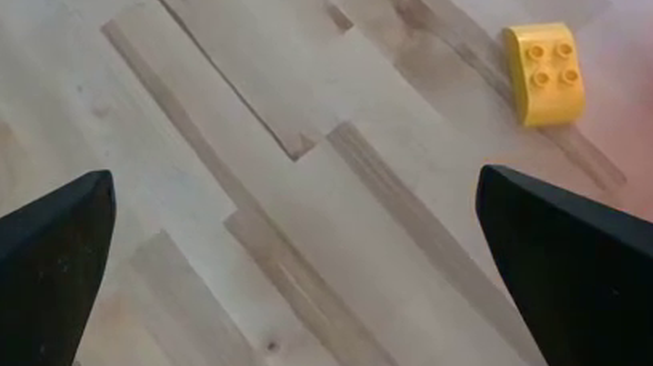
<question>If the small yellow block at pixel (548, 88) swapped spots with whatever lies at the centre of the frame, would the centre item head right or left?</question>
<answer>right</answer>
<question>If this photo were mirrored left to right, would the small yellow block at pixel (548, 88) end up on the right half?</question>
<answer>no</answer>
